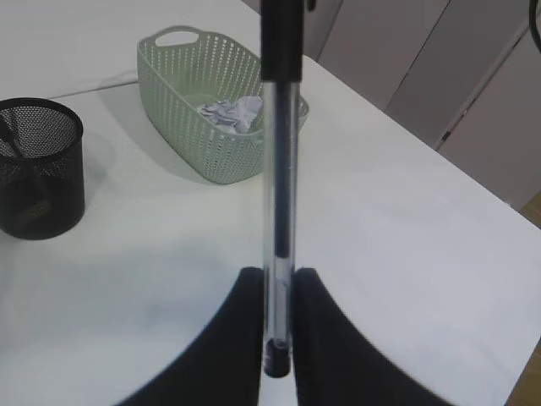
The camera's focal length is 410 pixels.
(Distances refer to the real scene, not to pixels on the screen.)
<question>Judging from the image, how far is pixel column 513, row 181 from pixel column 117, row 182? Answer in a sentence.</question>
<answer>I get 1.571m.</answer>
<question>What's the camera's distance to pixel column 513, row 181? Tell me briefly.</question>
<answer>1.596m.</answer>
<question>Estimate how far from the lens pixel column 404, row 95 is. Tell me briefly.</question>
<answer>Estimated at 1.782m.</answer>
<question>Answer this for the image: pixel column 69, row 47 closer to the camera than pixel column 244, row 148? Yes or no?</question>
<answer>no</answer>
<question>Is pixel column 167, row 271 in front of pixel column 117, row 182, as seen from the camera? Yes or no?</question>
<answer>yes</answer>
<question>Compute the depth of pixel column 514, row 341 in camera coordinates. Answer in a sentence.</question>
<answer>Its depth is about 0.466m.</answer>
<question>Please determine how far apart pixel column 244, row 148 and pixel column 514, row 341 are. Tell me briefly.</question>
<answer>Roughly 0.368m.</answer>
